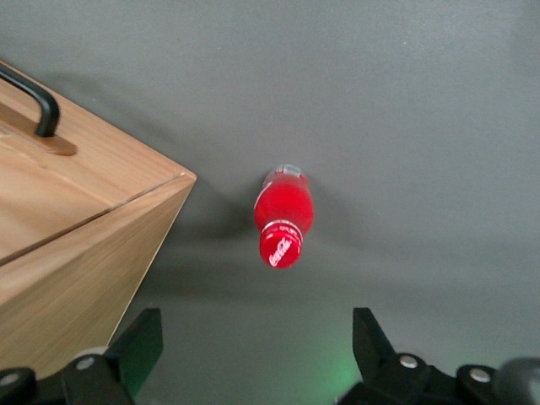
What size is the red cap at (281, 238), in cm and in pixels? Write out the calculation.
Physical span ≈ 3.0 cm
Endpoints: (281, 220), (281, 267)
Apparent span = 267 - 220 = 47 px
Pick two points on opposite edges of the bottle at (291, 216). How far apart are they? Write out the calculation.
Physical span ≈ 4.8 cm
Endpoints: (254, 216), (313, 216)
Apparent span = 313 - 254 = 59 px
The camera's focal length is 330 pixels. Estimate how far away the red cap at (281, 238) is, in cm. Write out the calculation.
Depth = focal length * physical span / apparent span = 330 * 3.0 / 47 = 21.1 cm
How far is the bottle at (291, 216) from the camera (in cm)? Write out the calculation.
Depth = focal length * physical span / apparent span = 330 * 4.8 / 59 = 26.8 cm
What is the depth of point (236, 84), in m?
0.353
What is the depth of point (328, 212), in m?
0.391
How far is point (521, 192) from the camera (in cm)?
37.8
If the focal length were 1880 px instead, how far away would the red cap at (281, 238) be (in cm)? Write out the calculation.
Depth = focal length * physical span / apparent span = 1880 * 3.0 / 47 = 120.0 cm
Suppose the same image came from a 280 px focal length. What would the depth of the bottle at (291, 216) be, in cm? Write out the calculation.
Depth = focal length * physical span / apparent span = 280 * 4.8 / 59 = 22.8 cm
